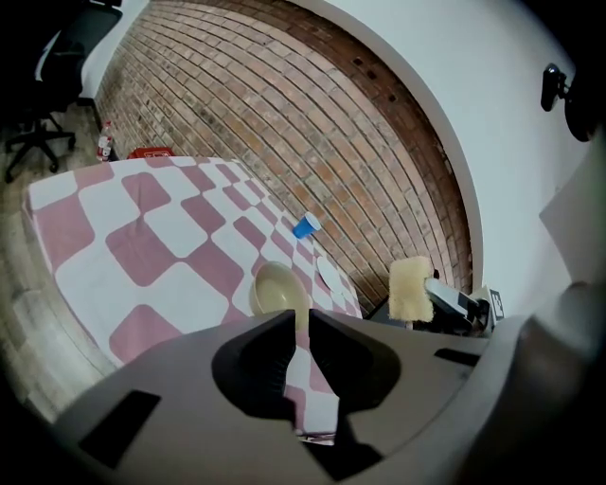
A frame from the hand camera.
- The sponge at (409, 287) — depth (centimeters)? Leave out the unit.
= 16.7
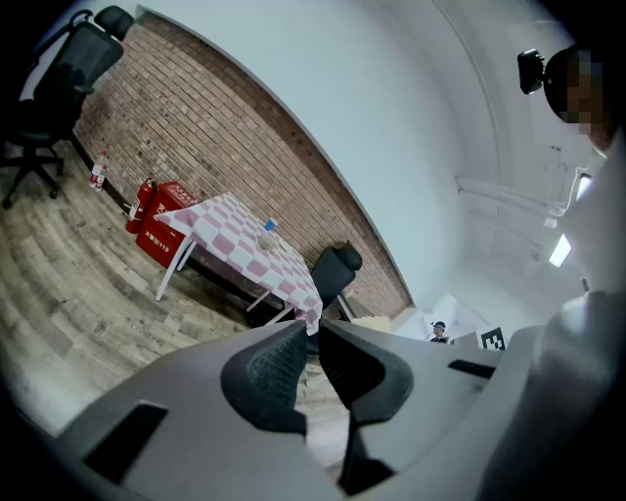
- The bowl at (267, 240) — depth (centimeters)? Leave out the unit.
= 81.6
